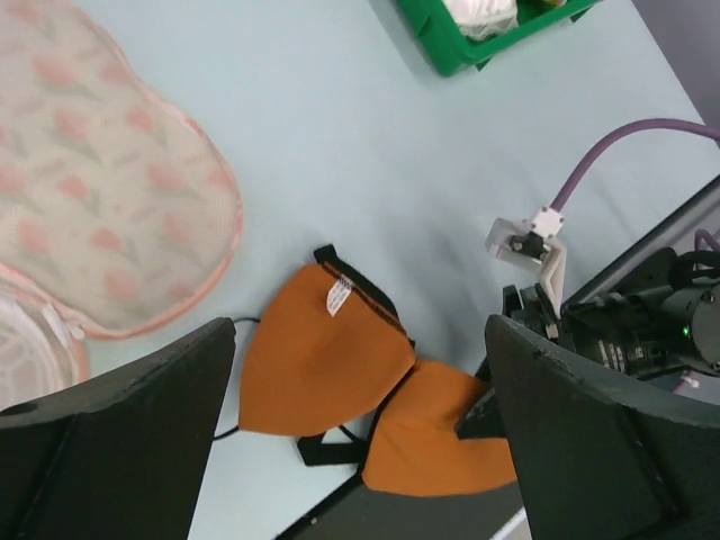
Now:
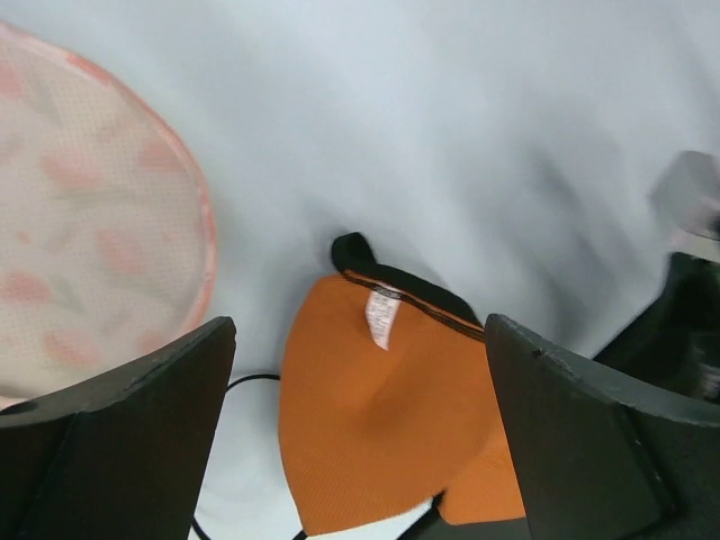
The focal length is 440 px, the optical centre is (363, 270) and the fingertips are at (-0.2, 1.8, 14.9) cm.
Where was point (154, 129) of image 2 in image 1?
[220, 164]
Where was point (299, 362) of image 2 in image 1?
[275, 316]
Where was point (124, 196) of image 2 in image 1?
[191, 196]
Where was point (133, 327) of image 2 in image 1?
[168, 279]
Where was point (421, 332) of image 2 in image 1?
[359, 313]
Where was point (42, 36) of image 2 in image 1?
[174, 106]
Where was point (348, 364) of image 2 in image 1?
[308, 323]
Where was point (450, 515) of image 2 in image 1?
[370, 480]
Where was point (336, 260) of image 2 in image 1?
[318, 256]
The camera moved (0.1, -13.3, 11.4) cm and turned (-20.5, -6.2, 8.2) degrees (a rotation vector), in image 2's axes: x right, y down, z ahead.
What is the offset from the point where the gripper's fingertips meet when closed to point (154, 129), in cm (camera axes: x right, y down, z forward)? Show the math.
Same point in image 1: (220, 164)
Lens distortion: small
With the camera's turn undone = (220, 164) rotated by (20.5, 6.2, -8.2) degrees = (226, 3)
Shift in y = 3 - 129 = -126 px
Pixels from centre = 3 - 270 = -267 px
Depth = (focal length * move down - pixels from centre * move ahead) / shift = (440 * (-13.3) - (-267) * 11.4) / (-126) = (-5852 - (-3043.8)) / (-126) = -2808.2 / (-126) = 22.3 cm
Right of the camera = (x - centre x) * depth / focal length = (154 - 363) * 22.3 / 440 = -10.6 cm
Down from the camera = (y - centre y) * depth / focal length = (129 - 270) * 22.3 / 440 = -7.1 cm
From the fingertips = (right, down, depth) - fingertips = (-10.6, -7.1, 22.3) - (-0.2, 1.8, 14.9) = (-10.4, -8.9, 7.4) cm
Would the fingertips close on that exact spot? no
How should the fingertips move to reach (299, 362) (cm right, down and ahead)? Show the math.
Same point in image 1: (275, 316)
Lens distortion: small
With the camera's turn undone = (275, 316) rotated by (20.5, 6.2, -8.2) degrees = (319, 166)
Shift in y = 166 - 362 = -196 px
Pixels from centre = 166 - 270 = -104 px
Depth = (focal length * move down - pixels from centre * move ahead) / shift = (440 * (-13.3) - (-104) * 11.4) / (-196) = (-5852 - (-1185.6)) / (-196) = -4666.4 / (-196) = 23.8 cm
Right of the camera = (x - centre x) * depth / focal length = (299 - 363) * 23.8 / 440 = -3.5 cm
Down from the camera = (y - centre y) * depth / focal length = (362 - 270) * 23.8 / 440 = 5.0 cm
From the fingertips = (right, down, depth) - fingertips = (-3.5, 5.0, 23.8) - (-0.2, 1.8, 14.9) = (-3.3, 3.2, 8.9) cm
Would the fingertips close on that exact spot? no
